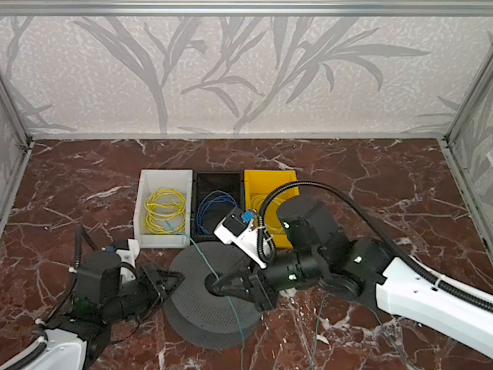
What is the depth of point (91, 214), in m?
1.080
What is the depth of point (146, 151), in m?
1.213
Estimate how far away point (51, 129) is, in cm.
126.2
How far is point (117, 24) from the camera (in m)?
1.019
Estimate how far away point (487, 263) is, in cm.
100.1
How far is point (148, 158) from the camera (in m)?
1.197
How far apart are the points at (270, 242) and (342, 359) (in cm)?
36.0
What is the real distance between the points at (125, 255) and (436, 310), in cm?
52.1
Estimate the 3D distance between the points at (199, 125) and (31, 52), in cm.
46.1
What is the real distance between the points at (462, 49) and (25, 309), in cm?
115.0
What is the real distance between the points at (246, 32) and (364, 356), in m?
0.737
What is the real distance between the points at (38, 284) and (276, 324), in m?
0.509
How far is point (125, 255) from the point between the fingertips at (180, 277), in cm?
11.7
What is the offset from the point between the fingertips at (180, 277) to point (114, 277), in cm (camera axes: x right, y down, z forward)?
-8.8, -3.7, -16.7
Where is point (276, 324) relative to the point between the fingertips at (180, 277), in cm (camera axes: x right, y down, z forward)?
18.9, 10.4, 4.5
